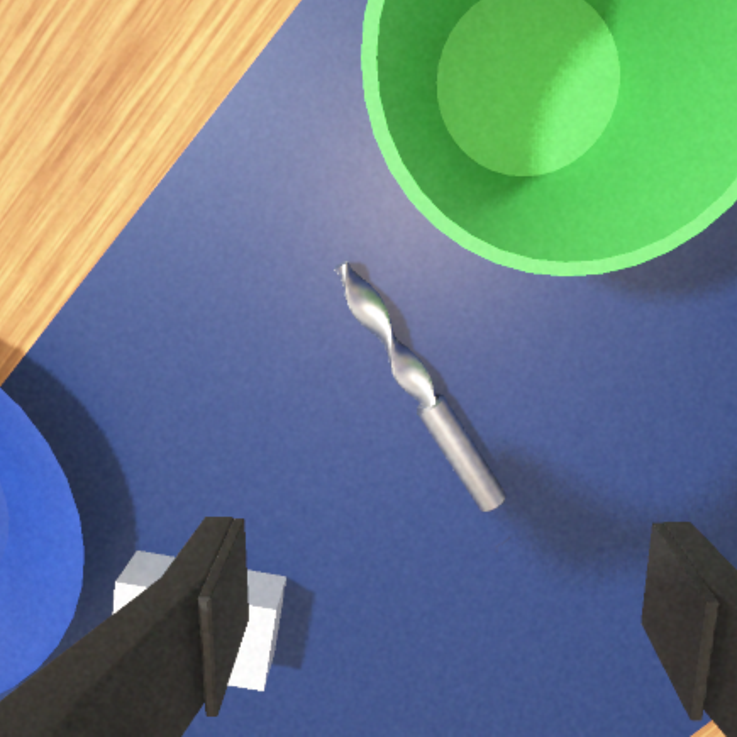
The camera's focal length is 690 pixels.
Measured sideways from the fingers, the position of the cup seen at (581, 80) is 4 centimetres right.
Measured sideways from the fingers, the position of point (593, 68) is 5 centimetres right.
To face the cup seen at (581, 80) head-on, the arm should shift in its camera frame up.
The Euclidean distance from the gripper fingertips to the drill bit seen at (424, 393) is 10 centimetres.
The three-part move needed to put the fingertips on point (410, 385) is 1 centimetre left, 0 centimetres up and 10 centimetres forward.
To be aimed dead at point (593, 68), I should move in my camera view up.
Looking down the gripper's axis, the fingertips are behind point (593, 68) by 10 centimetres.
